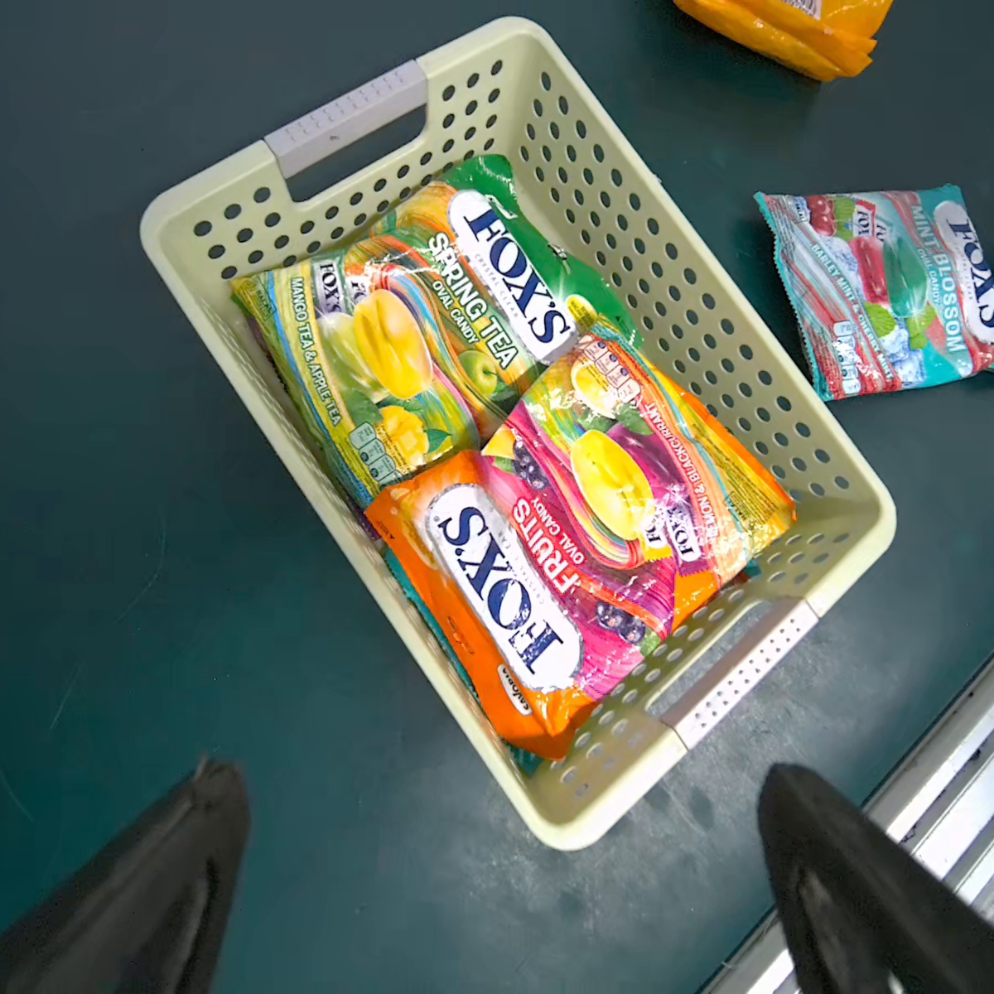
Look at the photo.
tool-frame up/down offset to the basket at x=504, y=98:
up: 124 millimeters
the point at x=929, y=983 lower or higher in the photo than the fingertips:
lower
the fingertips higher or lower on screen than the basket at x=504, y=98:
lower
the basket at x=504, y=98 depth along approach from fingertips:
286 millimeters
